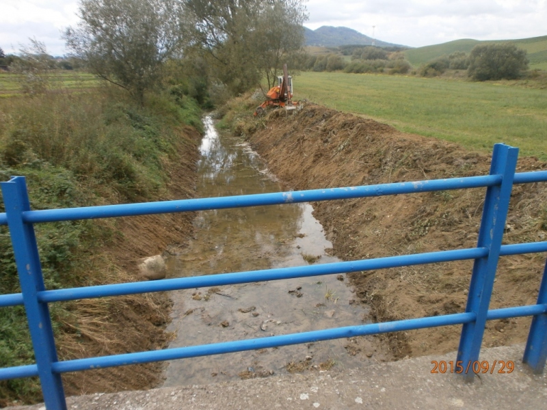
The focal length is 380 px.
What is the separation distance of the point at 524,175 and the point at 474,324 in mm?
857

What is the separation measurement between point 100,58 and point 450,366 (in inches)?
665

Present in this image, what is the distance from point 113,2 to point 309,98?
38.2 feet

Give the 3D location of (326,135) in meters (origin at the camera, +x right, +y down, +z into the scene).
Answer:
(1.94, -2.54, 13.80)

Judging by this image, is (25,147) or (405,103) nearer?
(25,147)

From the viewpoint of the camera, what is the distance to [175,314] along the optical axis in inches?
236

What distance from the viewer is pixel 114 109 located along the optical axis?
1340 centimetres

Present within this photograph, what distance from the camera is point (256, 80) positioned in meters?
27.2

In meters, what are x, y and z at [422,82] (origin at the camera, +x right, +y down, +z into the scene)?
(16.18, -13.29, 40.81)

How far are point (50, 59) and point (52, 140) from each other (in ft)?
18.1

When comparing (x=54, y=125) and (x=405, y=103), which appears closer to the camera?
(x=54, y=125)

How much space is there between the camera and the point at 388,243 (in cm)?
715

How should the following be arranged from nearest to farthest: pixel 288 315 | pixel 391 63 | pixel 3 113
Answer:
1. pixel 288 315
2. pixel 3 113
3. pixel 391 63

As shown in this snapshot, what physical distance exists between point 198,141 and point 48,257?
16.4 meters

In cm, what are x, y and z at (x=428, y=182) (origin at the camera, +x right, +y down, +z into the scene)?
(78, -11, 189)

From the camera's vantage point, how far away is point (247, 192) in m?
12.4

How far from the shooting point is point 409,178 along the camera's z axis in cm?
807

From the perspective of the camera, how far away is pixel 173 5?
2248cm

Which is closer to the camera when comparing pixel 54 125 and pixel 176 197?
pixel 54 125

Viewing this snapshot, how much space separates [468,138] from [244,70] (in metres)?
20.3

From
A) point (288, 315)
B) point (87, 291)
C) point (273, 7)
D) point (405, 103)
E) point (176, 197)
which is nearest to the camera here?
point (87, 291)

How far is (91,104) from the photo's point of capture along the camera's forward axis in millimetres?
11070

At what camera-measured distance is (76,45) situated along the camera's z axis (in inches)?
602
